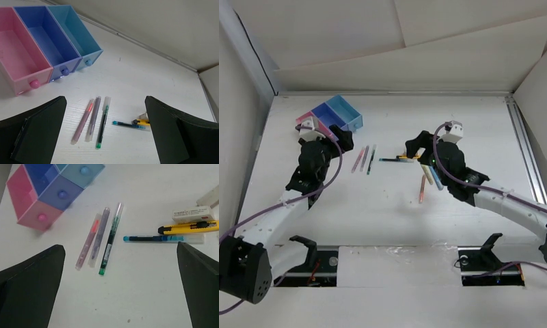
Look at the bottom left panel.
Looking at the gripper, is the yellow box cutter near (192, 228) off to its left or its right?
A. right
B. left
A.
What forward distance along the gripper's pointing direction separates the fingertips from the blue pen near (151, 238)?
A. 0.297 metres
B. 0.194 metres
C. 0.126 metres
C.
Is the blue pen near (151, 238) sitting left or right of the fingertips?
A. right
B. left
A.
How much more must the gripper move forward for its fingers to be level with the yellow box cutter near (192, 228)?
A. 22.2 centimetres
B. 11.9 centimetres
B.
